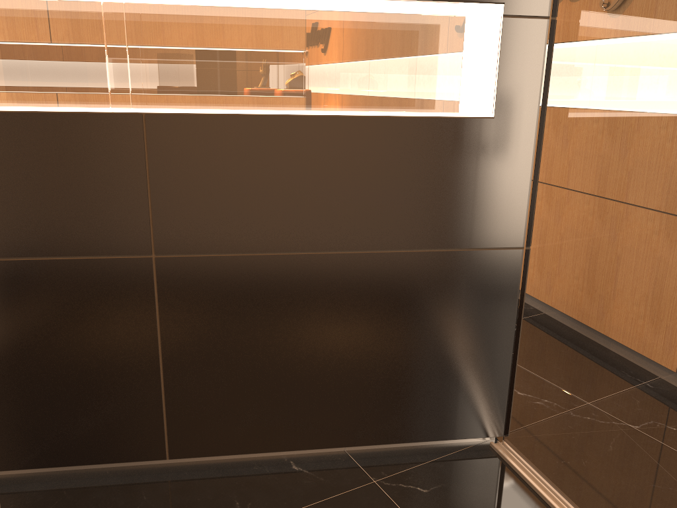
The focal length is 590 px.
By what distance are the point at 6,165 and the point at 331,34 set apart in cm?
121

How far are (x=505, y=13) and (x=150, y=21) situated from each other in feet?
4.10

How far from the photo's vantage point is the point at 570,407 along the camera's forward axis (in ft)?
7.19

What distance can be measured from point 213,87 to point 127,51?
30 cm

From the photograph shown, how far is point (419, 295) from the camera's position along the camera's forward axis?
2.39 meters

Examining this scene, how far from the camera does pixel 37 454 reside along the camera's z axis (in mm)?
2337

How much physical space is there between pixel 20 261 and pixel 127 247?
0.38m

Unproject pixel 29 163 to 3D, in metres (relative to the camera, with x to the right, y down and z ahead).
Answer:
(-1.07, -0.32, 2.03)

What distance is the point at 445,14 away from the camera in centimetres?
210

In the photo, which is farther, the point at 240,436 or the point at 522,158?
the point at 240,436

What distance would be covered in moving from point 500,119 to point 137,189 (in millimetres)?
1372

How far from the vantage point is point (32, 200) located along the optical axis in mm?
2069

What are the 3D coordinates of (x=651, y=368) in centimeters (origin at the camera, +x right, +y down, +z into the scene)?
(97, 35, 182)

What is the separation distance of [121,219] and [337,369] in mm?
1033

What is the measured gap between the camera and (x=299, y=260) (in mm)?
2272

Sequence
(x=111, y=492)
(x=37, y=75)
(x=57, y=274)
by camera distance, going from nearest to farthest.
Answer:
(x=37, y=75), (x=57, y=274), (x=111, y=492)

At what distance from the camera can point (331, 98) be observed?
2126 mm

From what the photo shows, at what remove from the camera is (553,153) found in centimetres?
218

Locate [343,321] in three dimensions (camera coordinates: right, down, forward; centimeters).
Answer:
(2, 27, 237)

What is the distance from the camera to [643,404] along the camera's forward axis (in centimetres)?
186

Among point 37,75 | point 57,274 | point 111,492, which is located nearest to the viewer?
point 37,75

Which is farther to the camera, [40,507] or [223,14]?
[40,507]
